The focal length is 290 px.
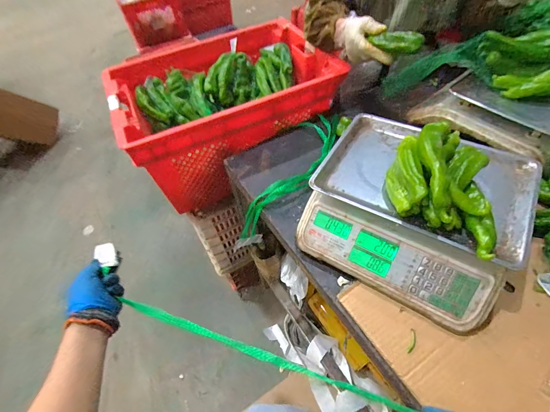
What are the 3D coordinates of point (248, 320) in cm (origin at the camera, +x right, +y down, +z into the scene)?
(-12.8, 55.3, 138.3)

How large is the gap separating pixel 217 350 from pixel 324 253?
951 millimetres

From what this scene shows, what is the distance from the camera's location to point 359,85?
2.885ft

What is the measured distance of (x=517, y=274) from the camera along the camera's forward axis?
0.506 m

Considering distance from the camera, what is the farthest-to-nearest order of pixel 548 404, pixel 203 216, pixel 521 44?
1. pixel 203 216
2. pixel 521 44
3. pixel 548 404

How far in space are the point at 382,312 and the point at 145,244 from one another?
149.3cm

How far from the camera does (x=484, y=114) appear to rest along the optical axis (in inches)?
24.90

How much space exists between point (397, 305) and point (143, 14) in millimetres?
2280

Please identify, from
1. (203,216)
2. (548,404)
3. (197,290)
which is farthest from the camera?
(197,290)

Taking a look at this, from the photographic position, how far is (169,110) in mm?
863

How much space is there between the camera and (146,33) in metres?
1.964

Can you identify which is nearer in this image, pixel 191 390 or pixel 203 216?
pixel 203 216

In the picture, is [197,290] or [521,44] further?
[197,290]

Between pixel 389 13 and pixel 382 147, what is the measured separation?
461 millimetres

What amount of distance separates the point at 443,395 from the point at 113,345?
131.1 centimetres

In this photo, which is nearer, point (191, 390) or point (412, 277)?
point (412, 277)

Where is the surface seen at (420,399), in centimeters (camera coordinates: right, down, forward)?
(20.8, 27.8, 41.1)

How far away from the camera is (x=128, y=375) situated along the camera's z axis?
1237mm

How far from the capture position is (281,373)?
1147mm

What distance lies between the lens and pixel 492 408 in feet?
1.319

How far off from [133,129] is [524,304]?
0.868 meters

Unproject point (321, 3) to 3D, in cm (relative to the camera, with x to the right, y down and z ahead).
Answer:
(12.2, -53.5, 75.6)

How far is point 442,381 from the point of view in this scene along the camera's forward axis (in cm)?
42.5
